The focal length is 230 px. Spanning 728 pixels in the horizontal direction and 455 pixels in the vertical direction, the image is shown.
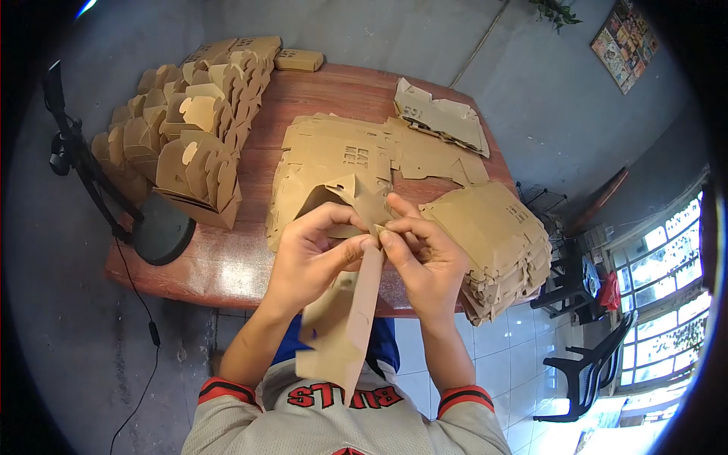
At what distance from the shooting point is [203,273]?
0.340 m

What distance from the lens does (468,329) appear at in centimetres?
113.4

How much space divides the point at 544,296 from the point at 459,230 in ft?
4.743

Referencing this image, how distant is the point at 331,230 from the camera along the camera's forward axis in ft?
0.779

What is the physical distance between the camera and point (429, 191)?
0.499 metres

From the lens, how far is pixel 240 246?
0.376 metres

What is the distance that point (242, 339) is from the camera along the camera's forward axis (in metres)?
0.242

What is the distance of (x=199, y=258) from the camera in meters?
0.347

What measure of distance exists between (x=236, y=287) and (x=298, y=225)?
235mm

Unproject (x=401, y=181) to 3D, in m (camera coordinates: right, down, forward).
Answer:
(0.087, -0.121, 0.495)

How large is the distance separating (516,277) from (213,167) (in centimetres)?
56.1

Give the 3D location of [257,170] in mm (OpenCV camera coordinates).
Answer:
(-219, -139, 440)

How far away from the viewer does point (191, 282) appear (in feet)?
1.073

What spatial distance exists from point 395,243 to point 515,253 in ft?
1.026

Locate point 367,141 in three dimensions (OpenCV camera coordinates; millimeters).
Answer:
(12, -211, 486)

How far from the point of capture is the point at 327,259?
204 mm

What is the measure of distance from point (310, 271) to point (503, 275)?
351 mm

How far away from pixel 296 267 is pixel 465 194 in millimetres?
391
